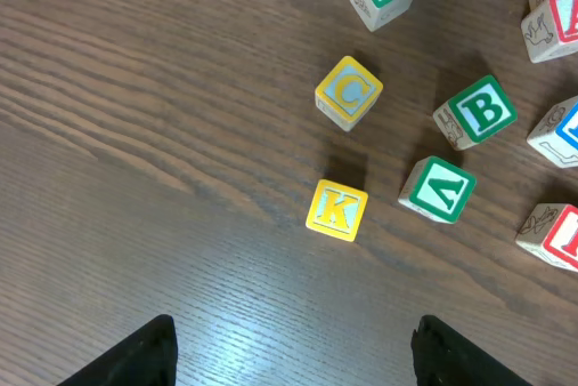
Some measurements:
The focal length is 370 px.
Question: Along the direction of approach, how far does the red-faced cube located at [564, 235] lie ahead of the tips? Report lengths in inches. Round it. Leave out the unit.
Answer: 4

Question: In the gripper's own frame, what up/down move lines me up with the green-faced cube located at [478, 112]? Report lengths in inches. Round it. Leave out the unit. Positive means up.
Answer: 1

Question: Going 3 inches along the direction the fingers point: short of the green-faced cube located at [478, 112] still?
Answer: Yes

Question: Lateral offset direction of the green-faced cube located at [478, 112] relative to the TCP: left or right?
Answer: right

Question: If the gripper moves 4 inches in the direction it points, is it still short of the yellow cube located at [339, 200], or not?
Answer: Yes

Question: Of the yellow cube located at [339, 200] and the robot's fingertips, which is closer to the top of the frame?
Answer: The yellow cube located at [339, 200]

